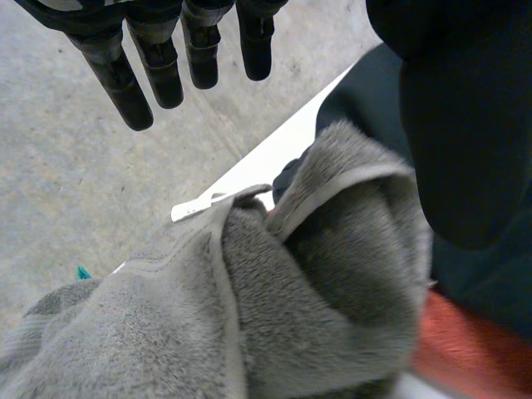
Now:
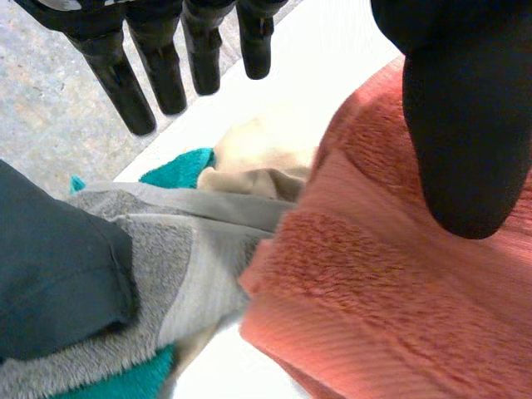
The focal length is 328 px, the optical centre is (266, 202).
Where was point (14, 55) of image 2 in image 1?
[43, 155]
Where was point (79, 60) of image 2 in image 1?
[99, 158]
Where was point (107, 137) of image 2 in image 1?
[115, 227]
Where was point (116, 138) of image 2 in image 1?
[124, 228]
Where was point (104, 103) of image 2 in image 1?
[116, 196]
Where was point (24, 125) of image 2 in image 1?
[39, 216]
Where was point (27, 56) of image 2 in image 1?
[54, 156]
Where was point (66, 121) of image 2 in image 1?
[78, 213]
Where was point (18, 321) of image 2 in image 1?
out of view
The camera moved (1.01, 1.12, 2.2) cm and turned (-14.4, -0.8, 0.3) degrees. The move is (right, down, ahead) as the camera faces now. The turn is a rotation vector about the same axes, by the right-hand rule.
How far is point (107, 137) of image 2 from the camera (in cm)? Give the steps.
Match in image 1: (115, 227)
Lens distortion: small
Without the rotation = (115, 227) rotated by (14.4, 0.8, -0.3) degrees = (119, 145)
Shift in x = 119 - 107 = 12 px
Pixels from centre = 119 - 266 = -147 px
Depth = (focal length · move right - pixels from centre · move ahead) / shift = (328 · 1.01 - (-147) · 2.2) / 12 = (331.28 - (-323.4)) / 12 = 654.68 / 12 = 54.6 cm
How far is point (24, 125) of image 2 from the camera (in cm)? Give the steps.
Match in image 1: (39, 216)
Lens distortion: small
Without the rotation = (39, 216) rotated by (14.4, 0.8, -0.3) degrees = (41, 134)
Shift in x = 41 - 24 = 17 px
Pixels from centre = 41 - 266 = -225 px
Depth = (focal length · move right - pixels from centre · move ahead) / shift = (328 · 1.01 - (-225) · 2.2) / 17 = (331.28 - (-495)) / 17 = 826.28 / 17 = 48.6 cm
